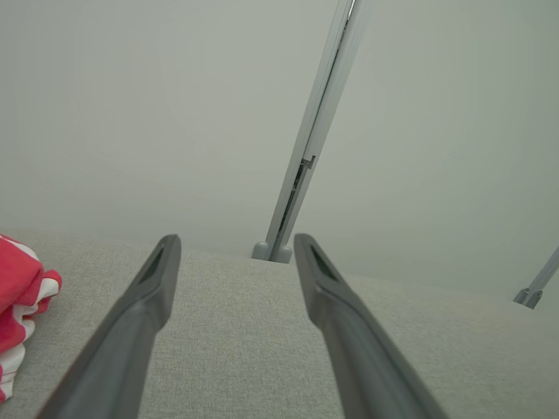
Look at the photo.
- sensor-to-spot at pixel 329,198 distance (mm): 795
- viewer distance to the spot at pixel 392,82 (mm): 715
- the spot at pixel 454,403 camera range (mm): 290
